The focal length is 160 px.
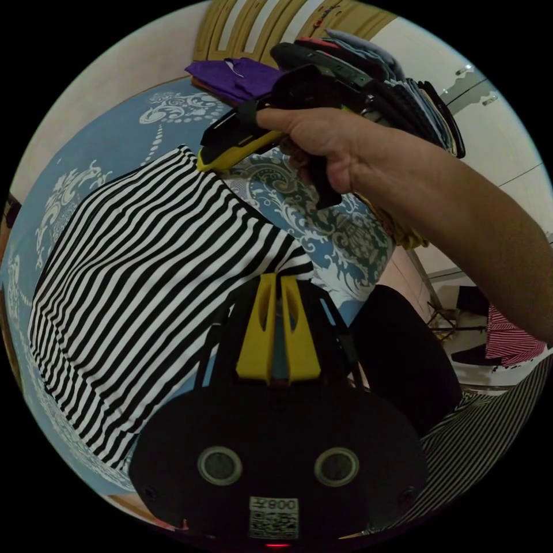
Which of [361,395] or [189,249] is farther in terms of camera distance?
[189,249]

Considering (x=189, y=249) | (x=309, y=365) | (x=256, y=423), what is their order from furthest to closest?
(x=189, y=249) → (x=309, y=365) → (x=256, y=423)

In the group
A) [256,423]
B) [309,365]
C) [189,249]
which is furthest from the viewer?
[189,249]

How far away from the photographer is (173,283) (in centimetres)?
19.4

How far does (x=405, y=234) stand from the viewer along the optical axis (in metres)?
0.349

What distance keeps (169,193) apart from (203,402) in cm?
30.8

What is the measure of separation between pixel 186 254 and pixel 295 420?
232mm

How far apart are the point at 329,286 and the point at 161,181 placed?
1.217 ft

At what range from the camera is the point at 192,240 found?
219 mm

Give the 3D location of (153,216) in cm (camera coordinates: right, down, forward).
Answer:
(-19.9, -10.4, 20.1)

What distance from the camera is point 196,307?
0.200 meters

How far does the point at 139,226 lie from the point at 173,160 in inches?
6.19

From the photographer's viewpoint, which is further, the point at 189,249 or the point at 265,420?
the point at 189,249

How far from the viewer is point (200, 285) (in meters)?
0.209

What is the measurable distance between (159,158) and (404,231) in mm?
602

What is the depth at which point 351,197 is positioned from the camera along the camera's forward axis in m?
0.377

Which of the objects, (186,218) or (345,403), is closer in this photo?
(345,403)

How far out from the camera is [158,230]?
7.98 inches

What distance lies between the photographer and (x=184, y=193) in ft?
0.744

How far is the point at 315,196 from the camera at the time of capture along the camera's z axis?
333 mm

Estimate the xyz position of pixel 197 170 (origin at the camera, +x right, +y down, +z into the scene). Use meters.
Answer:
(-0.149, -0.205, 0.237)

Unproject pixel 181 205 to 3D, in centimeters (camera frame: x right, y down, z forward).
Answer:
(-15.8, -12.4, 22.2)

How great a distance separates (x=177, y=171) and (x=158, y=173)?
0.128 ft
